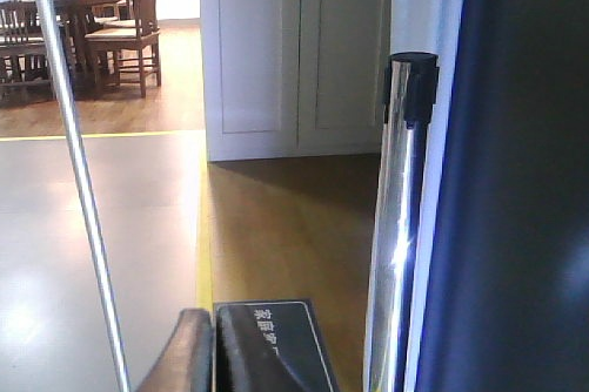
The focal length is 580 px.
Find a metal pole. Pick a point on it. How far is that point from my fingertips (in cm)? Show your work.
Where the fingertips would meet: at (212, 342), depth: about 12.0 cm
Metal pole: at (412, 71), depth: about 81.1 cm
Ahead = object depth - fingertip depth = 81.1 - 12.0 = 69.1 cm
Right of the fingertips: about 27.9 cm
Down from the fingertips: about -20.7 cm
Distance = sqrt(ahead^2 + right^2 + down^2) = sqrt(69.1^2 + 27.9^2 + (-20.7)^2) = 77.3 cm
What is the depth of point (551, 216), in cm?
78.1
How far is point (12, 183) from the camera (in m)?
2.884
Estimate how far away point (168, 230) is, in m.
2.312
